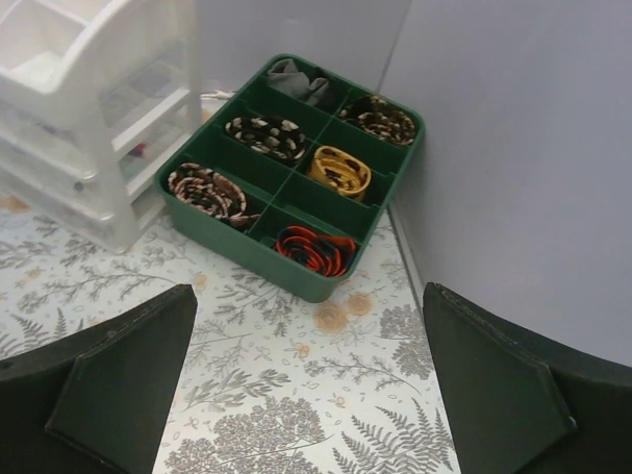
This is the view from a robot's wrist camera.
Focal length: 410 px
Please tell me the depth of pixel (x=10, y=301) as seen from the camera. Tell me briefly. 41.8 cm or so.
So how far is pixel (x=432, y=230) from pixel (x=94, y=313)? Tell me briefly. approx 42.0 cm
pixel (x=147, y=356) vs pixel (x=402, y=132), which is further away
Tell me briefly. Pixel (x=402, y=132) is more distant.
